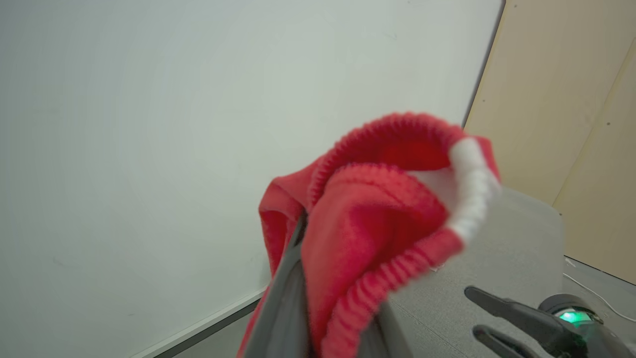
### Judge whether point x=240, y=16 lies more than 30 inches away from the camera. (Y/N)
N

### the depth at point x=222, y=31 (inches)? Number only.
16.7

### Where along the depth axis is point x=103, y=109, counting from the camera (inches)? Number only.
13.7

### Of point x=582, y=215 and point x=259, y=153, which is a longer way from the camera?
point x=582, y=215

